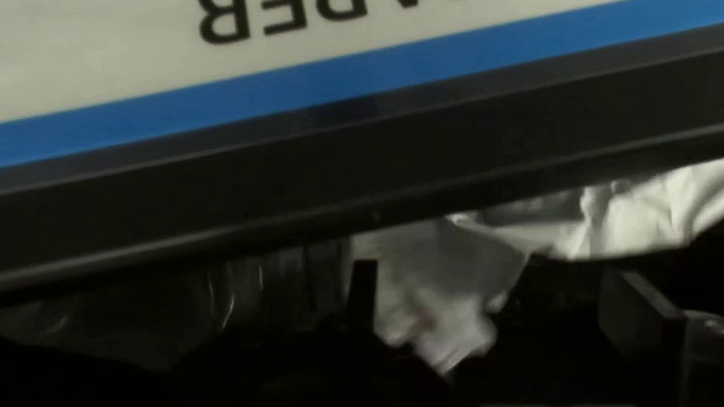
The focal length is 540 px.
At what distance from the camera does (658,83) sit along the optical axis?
113mm

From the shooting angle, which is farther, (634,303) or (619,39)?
(634,303)

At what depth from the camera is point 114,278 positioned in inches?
4.67

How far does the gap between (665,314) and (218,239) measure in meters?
0.104

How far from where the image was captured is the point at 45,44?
0.129 metres

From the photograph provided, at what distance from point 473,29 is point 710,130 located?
2.16 inches

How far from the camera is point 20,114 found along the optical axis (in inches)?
4.84

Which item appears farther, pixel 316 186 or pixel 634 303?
pixel 634 303

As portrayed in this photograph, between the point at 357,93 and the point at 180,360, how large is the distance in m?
0.279

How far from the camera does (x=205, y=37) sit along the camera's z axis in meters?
0.126

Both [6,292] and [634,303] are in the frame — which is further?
[634,303]

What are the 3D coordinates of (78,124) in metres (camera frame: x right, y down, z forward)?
(-0.061, -0.017, 0.121)

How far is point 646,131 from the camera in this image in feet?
0.360

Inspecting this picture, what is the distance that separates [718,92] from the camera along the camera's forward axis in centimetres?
11.1

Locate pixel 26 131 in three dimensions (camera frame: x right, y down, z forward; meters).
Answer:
(-0.072, -0.016, 0.121)

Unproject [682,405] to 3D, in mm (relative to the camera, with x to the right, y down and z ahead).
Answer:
(55, 35, 89)

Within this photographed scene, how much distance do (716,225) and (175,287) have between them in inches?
13.27

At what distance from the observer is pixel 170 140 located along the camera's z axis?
11.8 centimetres

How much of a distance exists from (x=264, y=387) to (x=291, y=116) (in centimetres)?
5.6

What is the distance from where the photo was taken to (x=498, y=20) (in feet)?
0.399
